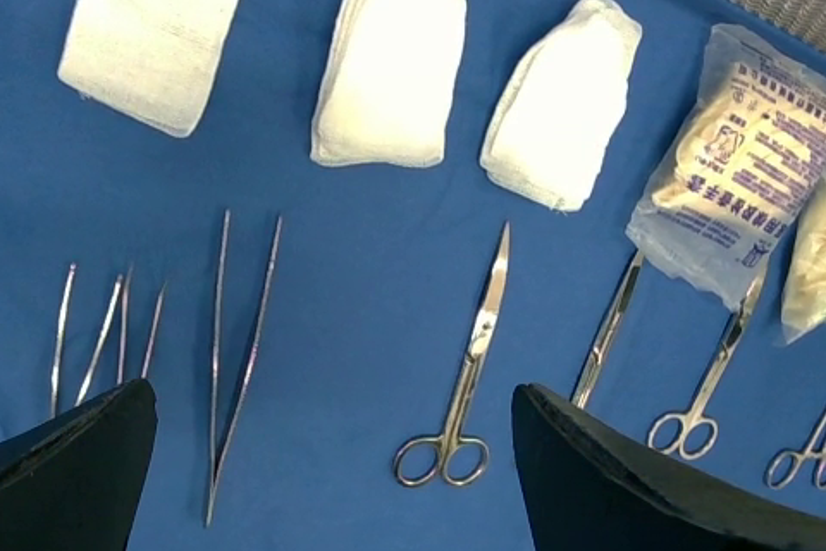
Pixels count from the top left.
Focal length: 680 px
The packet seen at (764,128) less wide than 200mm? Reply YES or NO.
YES
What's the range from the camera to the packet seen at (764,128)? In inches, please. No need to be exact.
12in
